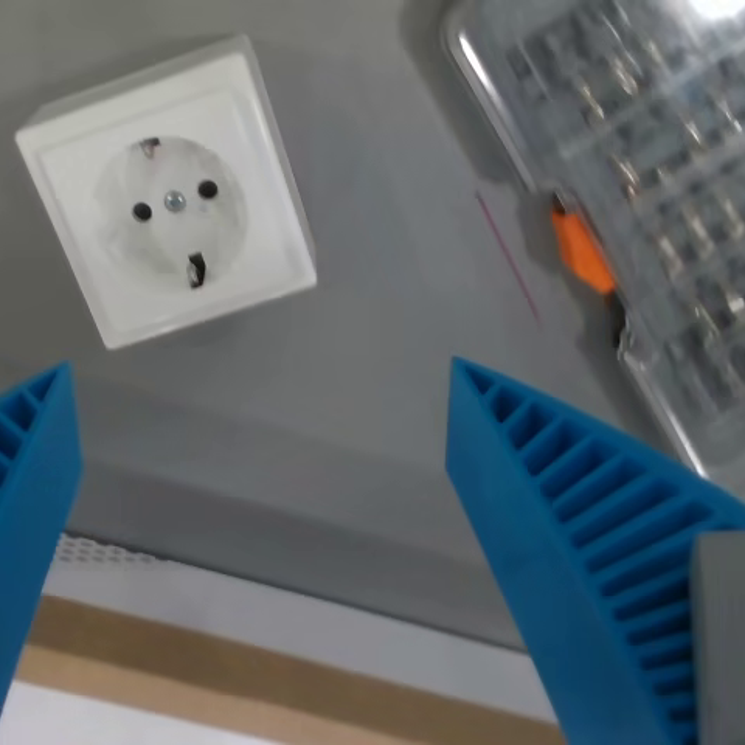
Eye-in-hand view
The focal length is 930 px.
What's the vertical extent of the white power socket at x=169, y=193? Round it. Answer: Approximately 0.05m.
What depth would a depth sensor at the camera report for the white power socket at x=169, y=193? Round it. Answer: Approximately 0.26m.
